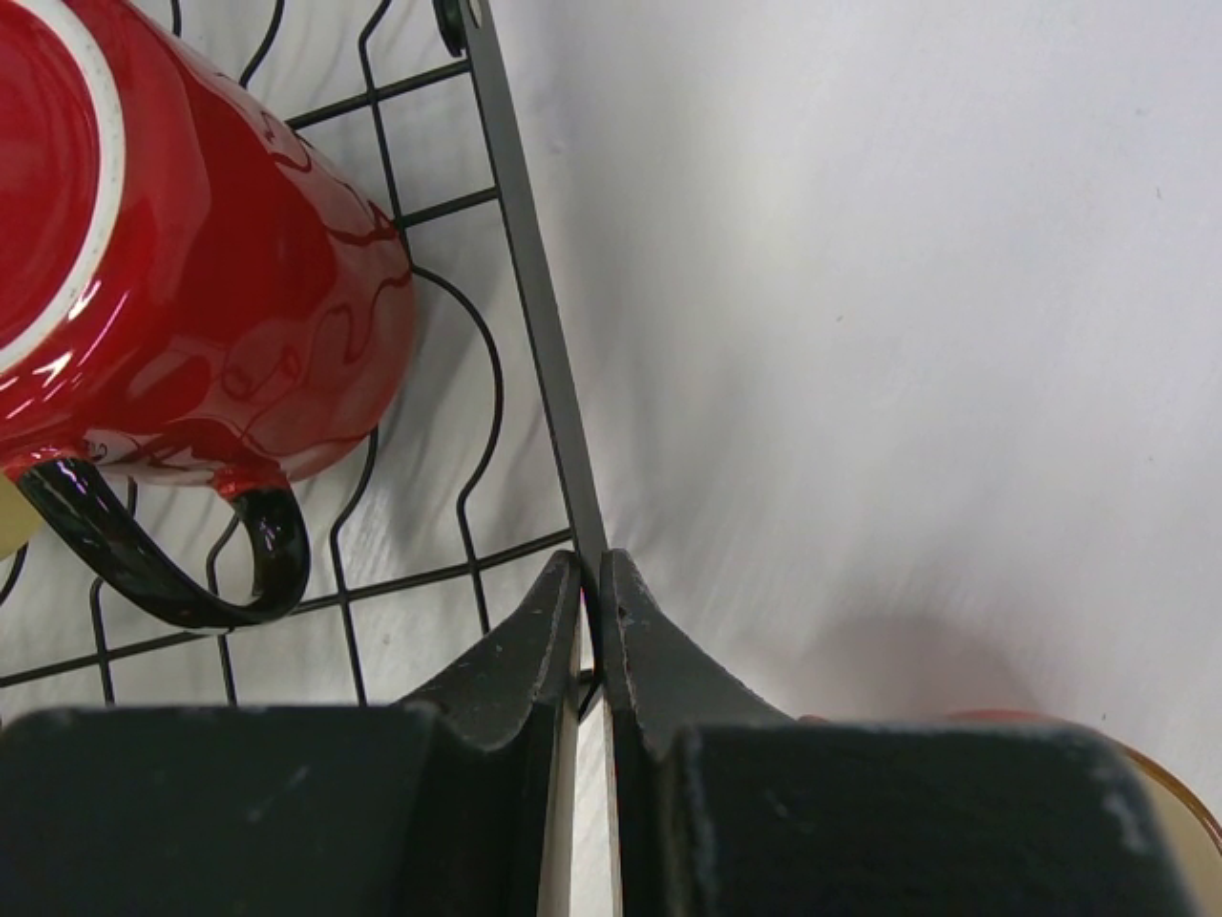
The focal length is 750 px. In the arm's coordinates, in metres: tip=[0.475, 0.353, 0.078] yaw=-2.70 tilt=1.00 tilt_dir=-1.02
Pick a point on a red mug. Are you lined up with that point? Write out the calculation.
Red mug: pixel (210, 306)
Where the gripper would land if lowered straight down: (627, 562)
Offset right in the picture ~ -0.055 m
Offset up in the picture ~ 0.041 m
Picture right, in the arm's axes = (cos(yaw), sin(yaw)) = (cos(-2.70), sin(-2.70)) = (-0.904, -0.427)
Picture up, in the arm's axes = (-sin(yaw), cos(yaw)) = (0.427, -0.904)
Move = offset right * picture right + offset up * picture up = -0.055 * (-0.904, -0.427) + 0.041 * (0.427, -0.904) = (0.067, -0.014) m
Goal = tip + move = (0.475, 0.353) + (0.067, -0.014) = (0.542, 0.339) m
Distance to move = sqrt(0.067**2 + (-0.014)**2) = 0.068 m
Lined up (within 0.02 m)? 0.068 >= 0.02, so no
